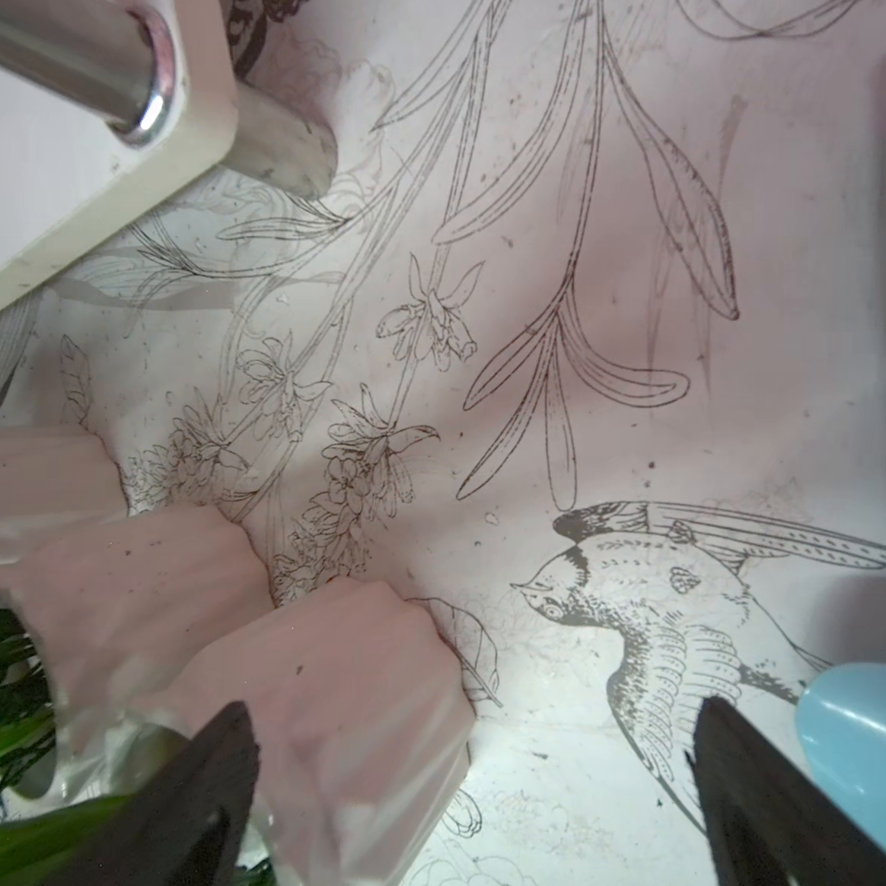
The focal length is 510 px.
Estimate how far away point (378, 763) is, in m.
0.145
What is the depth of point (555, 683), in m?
0.171
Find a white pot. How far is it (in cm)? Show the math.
Pixel: (345, 672)
Opposite edges: (253, 623), (421, 845)
Apparent size = sqrt((421 - 253)^2 + (845 - 623)^2) = 278 px
True size: about 8.1 cm
Distance = focal length * true size / apparent size = 510 * 8.1 / 278 = 14.9 cm
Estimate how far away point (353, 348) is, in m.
0.194
